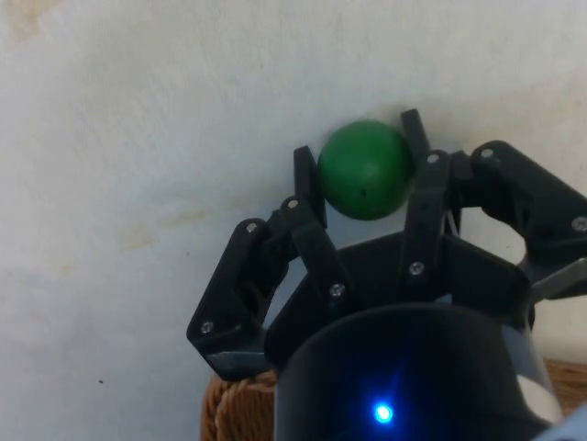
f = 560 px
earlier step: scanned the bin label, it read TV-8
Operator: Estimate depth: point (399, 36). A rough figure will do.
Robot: 9 inches
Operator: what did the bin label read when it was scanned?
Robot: TV-8
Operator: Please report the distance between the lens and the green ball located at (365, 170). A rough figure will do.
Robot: 9 inches
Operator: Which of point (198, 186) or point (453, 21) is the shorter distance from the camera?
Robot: Point (453, 21)
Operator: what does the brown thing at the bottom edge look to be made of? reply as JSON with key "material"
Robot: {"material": "wicker"}
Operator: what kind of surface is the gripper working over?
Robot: a whitish surface with some stains
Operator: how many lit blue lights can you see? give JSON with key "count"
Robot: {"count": 1}
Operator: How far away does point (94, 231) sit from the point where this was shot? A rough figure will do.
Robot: 12 inches
